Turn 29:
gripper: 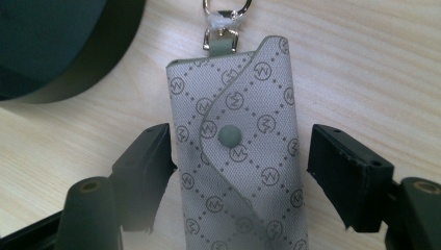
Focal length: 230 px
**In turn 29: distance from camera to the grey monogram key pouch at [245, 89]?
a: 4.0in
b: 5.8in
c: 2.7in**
a

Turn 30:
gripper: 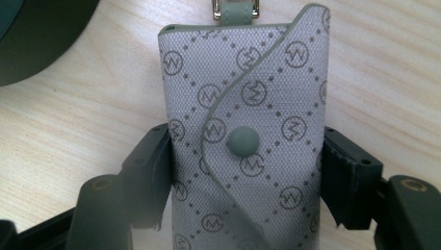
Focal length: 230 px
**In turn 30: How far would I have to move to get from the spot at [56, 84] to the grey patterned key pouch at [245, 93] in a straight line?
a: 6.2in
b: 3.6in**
b

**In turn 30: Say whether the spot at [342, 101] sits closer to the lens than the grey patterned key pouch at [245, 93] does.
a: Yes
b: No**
b

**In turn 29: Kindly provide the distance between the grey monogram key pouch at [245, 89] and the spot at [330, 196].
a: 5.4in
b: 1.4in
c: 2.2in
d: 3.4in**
c

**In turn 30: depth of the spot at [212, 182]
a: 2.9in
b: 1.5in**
a

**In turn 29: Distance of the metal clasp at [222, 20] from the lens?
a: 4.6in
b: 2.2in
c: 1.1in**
a

